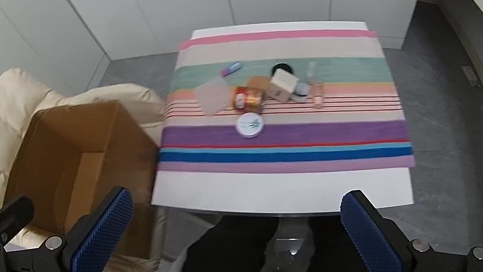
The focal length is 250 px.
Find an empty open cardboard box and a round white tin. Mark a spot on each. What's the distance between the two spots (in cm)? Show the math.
Empty open cardboard box: pixel (79, 147), depth ≈ 61.2 cm
Round white tin: pixel (249, 125), depth ≈ 53.7 cm
Gap in the image plane ≈ 47.6 cm
Depth gap = 61.2 - 53.7 = 7.5 cm
Total distance = √(gap in the image plane² + depth gap²) = √(47.6² + 7.5²) = 48.2 cm
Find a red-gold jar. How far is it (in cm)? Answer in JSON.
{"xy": [248, 99], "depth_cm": 52.5}
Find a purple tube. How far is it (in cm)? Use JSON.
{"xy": [231, 68], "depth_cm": 62.8}
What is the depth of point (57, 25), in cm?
102.8
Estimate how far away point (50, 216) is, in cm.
49.8
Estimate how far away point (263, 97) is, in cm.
55.7
